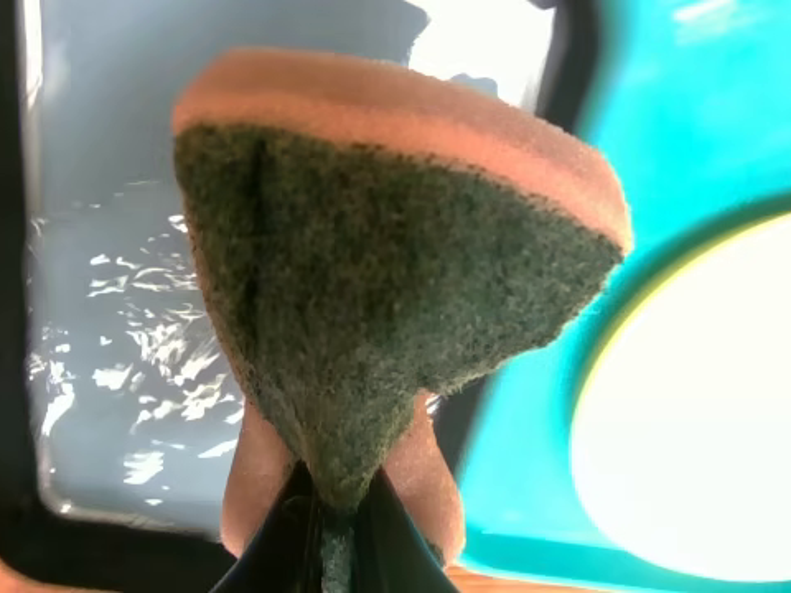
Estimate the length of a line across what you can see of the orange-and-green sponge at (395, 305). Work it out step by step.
True size ≈ 6.7 cm
Opposite edges: (204, 299), (579, 311)
Size in the image = √((579 − 204)² + (311 − 299)²) = 375 px
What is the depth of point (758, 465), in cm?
24.9
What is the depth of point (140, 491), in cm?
25.8
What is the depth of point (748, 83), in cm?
18.3
